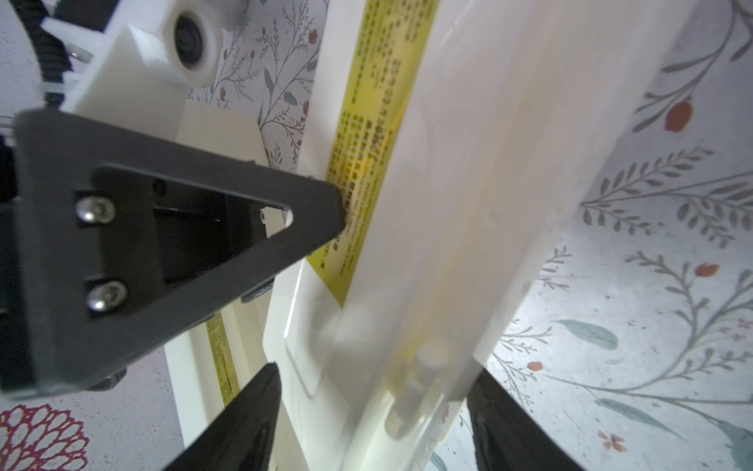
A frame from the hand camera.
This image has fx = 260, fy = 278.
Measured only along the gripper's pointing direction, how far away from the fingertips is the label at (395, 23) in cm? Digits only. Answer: 2.8
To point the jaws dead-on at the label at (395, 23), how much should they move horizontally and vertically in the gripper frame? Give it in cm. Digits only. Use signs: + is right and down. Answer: 0.6, -10.3
